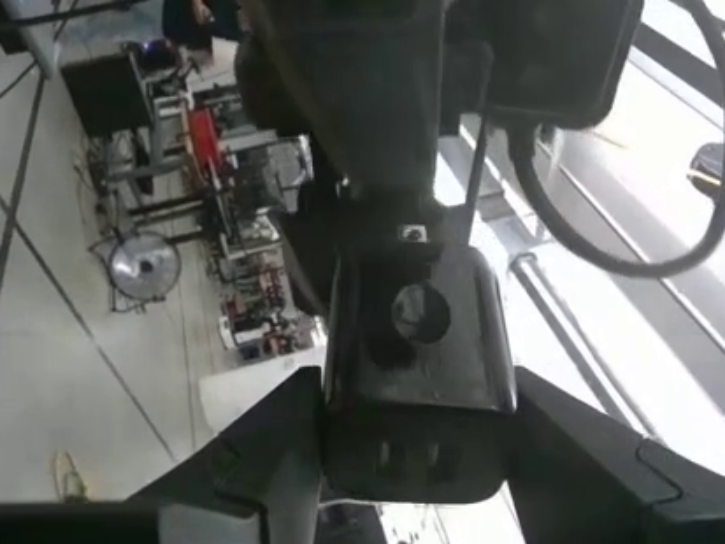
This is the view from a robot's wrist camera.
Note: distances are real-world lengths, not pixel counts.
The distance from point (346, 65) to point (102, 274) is 4.51m.
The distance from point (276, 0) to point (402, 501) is 0.09m.
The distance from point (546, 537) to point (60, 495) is 3.28m.
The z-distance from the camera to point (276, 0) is 0.10m.
